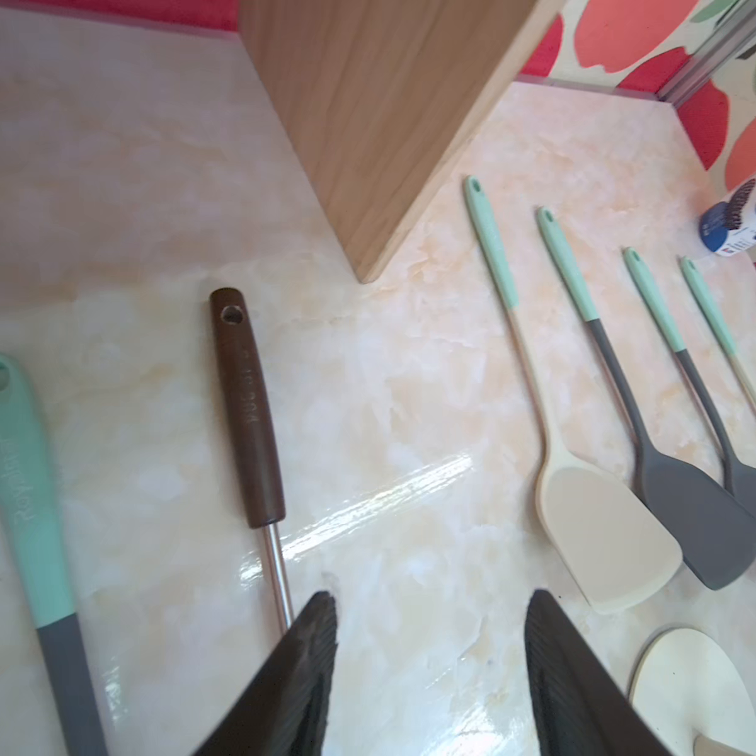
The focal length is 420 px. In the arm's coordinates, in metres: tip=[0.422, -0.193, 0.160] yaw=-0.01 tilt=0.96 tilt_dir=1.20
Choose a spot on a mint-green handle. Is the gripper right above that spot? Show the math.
Mint-green handle: at (11, 434)
Spot straight below the gripper: (303, 584)
Offset right in the image ≈ -0.127 m
Offset up in the image ≈ 0.055 m
Image right, in the arm's axes = (cos(yaw), sin(yaw)) = (cos(-0.01), sin(-0.01)) = (1.000, -0.010)
Image up, in the arm's axes = (-sin(yaw), cos(yaw)) = (0.010, 1.000)
Move = offset right × image right + offset up × image up = -0.127 × (1.000, -0.010) + 0.055 × (0.010, 1.000) = (-0.126, 0.056) m
New position = tip + move = (0.422, -0.193) + (-0.126, 0.056) = (0.296, -0.137) m
Distance to move = √((-0.126)² + 0.056²) = 0.138 m
Lined up (within 0.02 m)? 0.138 ≥ 0.02, so no
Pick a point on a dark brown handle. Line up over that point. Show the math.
Dark brown handle: at (247, 407)
Spot straight below the gripper: (303, 584)
Offset right in the image ≈ -0.041 m
Offset up in the image ≈ 0.076 m
Image right, in the arm's axes = (cos(yaw), sin(yaw)) = (cos(-0.01), sin(-0.01)) = (1.000, -0.010)
Image up, in the arm's axes = (-sin(yaw), cos(yaw)) = (0.010, 1.000)
Move = offset right × image right + offset up × image up = -0.041 × (1.000, -0.010) + 0.076 × (0.010, 1.000) = (-0.040, 0.076) m
New position = tip + move = (0.422, -0.193) + (-0.040, 0.076) = (0.382, -0.117) m
Distance to move = √((-0.040)² + 0.076²) = 0.086 m
Lined up to begin with (within 0.02 m)? 0.086 ≥ 0.02, so no
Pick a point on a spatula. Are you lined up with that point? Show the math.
Spatula: at (620, 552)
Spot straight below the gripper: (303, 584)
Offset right in the image ≈ 0.191 m
Offset up in the image ≈ 0.016 m
Image right, in the arm's axes = (cos(yaw), sin(yaw)) = (cos(-0.01), sin(-0.01)) = (1.000, -0.010)
Image up, in the arm's axes = (-sin(yaw), cos(yaw)) = (0.010, 1.000)
Move = offset right × image right + offset up × image up = 0.191 × (1.000, -0.010) + 0.016 × (0.010, 1.000) = (0.191, 0.014) m
New position = tip + move = (0.422, -0.193) + (0.191, 0.014) = (0.613, -0.179) m
Distance to move = √(0.191² + 0.014²) = 0.192 m
Lined up (within 0.02 m)? 0.192 ≥ 0.02, so no
